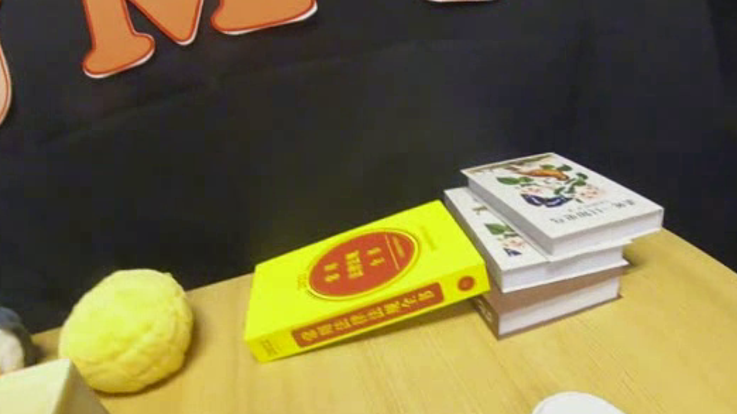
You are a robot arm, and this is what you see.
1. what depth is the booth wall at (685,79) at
73.1 cm
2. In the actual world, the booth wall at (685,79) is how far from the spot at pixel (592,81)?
23.5 cm
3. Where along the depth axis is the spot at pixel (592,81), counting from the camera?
73.3 cm
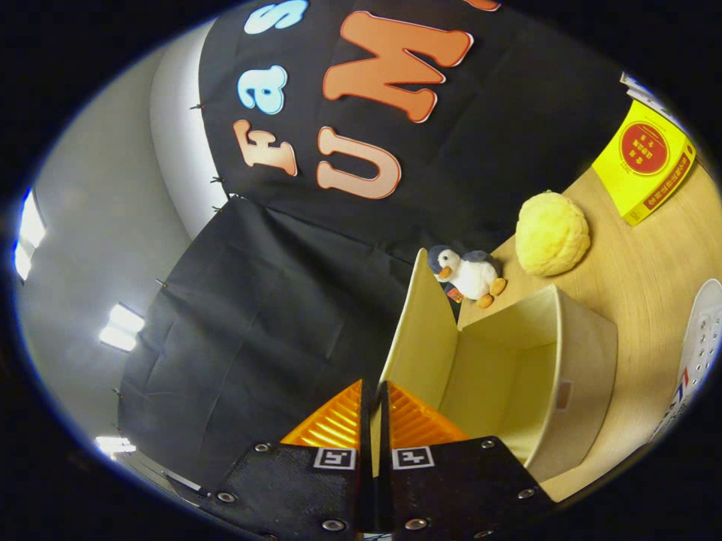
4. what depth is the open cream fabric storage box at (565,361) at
14.8 cm
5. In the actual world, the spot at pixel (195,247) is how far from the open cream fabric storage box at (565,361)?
137.4 cm
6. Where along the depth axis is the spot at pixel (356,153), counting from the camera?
70.2 cm
